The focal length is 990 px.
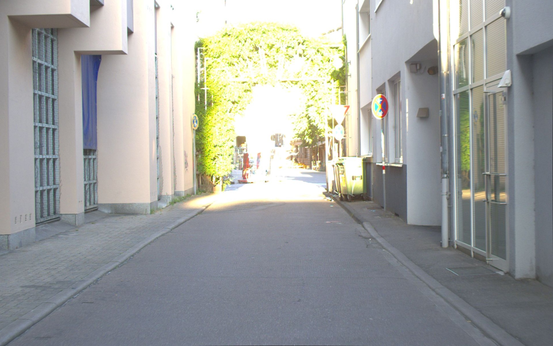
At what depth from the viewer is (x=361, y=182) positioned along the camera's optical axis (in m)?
29.8

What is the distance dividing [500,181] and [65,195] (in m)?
10.5

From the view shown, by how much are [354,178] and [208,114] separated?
1188 centimetres

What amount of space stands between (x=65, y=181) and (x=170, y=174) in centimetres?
978

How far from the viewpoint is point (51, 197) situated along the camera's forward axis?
62.9 ft

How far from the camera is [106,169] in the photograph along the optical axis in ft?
81.5

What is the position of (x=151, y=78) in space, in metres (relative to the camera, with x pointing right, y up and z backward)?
(-3.11, 2.27, -24.84)

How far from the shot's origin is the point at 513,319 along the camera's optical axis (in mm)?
9324

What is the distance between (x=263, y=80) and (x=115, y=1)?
2030 cm

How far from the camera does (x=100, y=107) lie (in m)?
24.0

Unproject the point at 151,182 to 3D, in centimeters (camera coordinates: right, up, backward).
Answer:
(-310, -32, -2489)

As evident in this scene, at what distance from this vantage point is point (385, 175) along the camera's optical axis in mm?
27253

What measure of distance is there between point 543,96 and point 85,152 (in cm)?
1158

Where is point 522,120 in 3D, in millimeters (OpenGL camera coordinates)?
(2867, 556, -11401)

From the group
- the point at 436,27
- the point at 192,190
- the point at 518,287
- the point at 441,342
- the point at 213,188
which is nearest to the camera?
the point at 441,342

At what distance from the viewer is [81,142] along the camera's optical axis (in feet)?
67.0

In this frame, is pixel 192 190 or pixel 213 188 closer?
pixel 192 190

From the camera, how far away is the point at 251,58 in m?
40.5

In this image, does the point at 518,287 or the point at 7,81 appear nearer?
the point at 518,287

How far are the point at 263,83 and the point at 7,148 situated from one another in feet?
86.3

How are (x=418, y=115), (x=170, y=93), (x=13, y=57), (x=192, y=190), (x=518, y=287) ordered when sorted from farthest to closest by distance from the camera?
(x=192, y=190)
(x=170, y=93)
(x=418, y=115)
(x=13, y=57)
(x=518, y=287)

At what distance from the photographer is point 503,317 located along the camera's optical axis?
373 inches

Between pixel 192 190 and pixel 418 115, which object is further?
pixel 192 190
